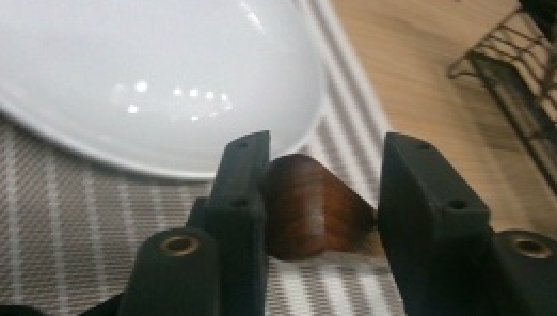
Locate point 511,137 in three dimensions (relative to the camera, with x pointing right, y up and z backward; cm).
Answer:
(21.1, 1.8, -41.7)

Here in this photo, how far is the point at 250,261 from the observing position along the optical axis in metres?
0.079

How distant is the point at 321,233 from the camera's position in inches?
3.47

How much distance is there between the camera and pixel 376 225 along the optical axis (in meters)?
0.111

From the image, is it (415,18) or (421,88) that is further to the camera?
(415,18)

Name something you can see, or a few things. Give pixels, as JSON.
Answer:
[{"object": "brown wooden handle", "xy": [314, 210]}]

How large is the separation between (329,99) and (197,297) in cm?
24.5

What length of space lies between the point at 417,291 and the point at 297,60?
20.9 cm

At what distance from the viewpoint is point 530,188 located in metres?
0.382

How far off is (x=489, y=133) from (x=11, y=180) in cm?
36.4

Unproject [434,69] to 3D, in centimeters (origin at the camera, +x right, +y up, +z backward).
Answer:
(13.8, 7.8, -40.9)

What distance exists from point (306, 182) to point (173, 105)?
139 mm

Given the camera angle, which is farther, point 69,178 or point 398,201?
point 69,178

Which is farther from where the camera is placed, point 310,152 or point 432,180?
point 310,152

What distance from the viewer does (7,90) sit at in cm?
16.0

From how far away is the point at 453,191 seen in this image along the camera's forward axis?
0.080m

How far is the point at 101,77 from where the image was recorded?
0.669ft

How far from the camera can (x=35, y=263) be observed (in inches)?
5.92
